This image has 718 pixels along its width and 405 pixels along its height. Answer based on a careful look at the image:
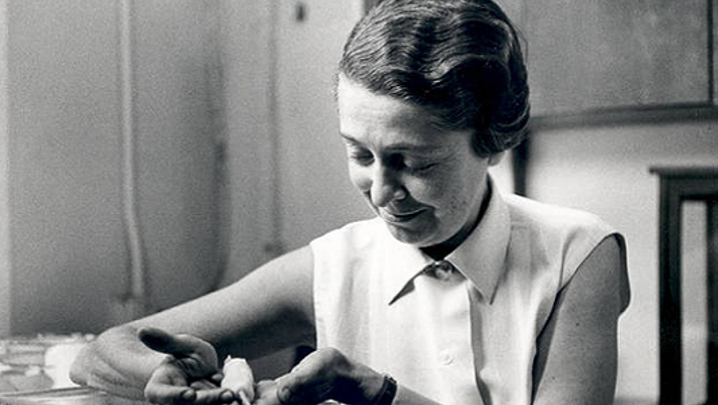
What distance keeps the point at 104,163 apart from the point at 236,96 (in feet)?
0.76

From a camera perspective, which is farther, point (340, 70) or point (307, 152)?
point (307, 152)

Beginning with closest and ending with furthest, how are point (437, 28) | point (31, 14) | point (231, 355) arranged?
point (437, 28), point (231, 355), point (31, 14)

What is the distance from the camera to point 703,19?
1.28m

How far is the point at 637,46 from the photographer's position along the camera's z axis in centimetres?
139

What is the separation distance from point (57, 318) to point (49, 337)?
74mm

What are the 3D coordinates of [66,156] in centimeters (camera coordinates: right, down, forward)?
(-44, -7, 140)

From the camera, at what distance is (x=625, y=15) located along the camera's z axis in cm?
136

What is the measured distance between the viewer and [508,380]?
95 cm

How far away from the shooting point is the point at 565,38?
146cm

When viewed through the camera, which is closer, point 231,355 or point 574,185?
point 231,355

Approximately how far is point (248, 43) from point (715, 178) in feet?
2.41

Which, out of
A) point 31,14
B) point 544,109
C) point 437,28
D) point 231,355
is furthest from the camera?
point 544,109

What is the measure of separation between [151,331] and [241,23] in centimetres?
77

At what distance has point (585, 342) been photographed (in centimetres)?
91

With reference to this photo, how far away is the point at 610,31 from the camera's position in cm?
141

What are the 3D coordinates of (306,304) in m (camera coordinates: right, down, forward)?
(-0.06, 0.12, 1.05)

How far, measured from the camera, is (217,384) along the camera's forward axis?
773mm

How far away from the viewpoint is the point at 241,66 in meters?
1.46

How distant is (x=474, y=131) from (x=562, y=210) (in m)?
0.19

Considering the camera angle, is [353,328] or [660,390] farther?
[660,390]

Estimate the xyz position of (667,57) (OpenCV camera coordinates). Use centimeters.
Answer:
(46, -21, 137)

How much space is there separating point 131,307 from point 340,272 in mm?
499
